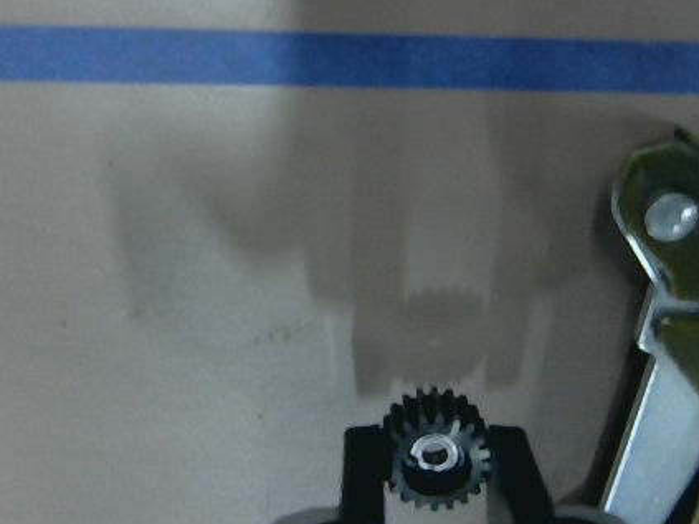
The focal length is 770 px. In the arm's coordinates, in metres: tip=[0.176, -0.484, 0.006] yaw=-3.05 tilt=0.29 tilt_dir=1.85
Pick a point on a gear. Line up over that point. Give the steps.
Gear: pixel (442, 457)
Spot straight below the gripper: (434, 474)
Error right in the picture ≈ 0.001 m
Error up in the picture ≈ 0.009 m
Picture right, in the arm's axes = (cos(yaw), sin(yaw)) = (cos(-3.05), sin(-3.05)) = (-0.996, -0.091)
Picture up, in the arm's axes = (-sin(yaw), cos(yaw)) = (0.091, -0.996)
Move = error right × picture right + error up × picture up = 0.001 × (-0.996, -0.091) + 0.009 × (0.091, -0.996) = (0.000, -0.009) m
Target = tip + move = (0.176, -0.484) + (0.000, -0.009) = (0.176, -0.493) m
Distance to move = √(0.000² + (-0.009)²) = 0.009 m
Already lined up (within 0.02 m)? 0.009 < 0.02, so yes
